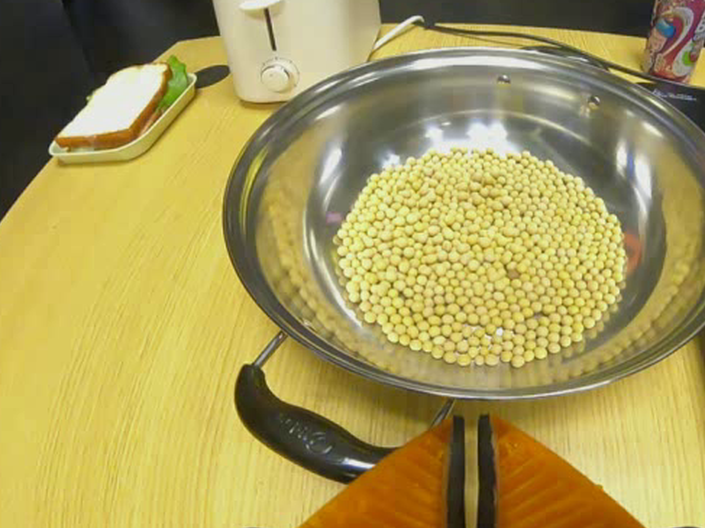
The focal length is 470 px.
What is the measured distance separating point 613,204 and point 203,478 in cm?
28.8

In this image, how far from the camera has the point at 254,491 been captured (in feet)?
0.640

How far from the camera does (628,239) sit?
0.739 feet

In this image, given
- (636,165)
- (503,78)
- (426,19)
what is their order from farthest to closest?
1. (426,19)
2. (503,78)
3. (636,165)

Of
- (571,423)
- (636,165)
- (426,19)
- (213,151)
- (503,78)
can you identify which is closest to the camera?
(571,423)

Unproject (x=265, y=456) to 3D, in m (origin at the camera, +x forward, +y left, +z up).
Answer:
(0.206, 0.048, -0.105)

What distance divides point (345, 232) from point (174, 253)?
0.416 feet

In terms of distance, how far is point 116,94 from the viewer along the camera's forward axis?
41.0 cm

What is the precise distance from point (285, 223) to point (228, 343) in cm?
8.2

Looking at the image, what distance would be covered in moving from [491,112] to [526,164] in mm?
47

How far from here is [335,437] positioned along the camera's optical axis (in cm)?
14.3

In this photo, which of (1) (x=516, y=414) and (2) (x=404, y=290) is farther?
(2) (x=404, y=290)

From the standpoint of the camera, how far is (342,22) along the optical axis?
1.139 ft

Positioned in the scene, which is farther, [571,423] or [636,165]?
[636,165]

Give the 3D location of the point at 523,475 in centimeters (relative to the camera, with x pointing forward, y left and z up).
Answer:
(10.6, -4.1, -6.6)

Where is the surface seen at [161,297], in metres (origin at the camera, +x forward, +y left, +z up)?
(0.283, 0.126, -0.026)

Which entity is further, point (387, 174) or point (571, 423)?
point (387, 174)

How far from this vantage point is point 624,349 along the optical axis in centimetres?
16.0

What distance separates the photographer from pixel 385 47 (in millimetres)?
481

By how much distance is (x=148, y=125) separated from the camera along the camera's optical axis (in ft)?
1.287

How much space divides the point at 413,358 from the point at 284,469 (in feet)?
0.292

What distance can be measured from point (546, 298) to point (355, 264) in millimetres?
105

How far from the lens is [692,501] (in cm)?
14.0
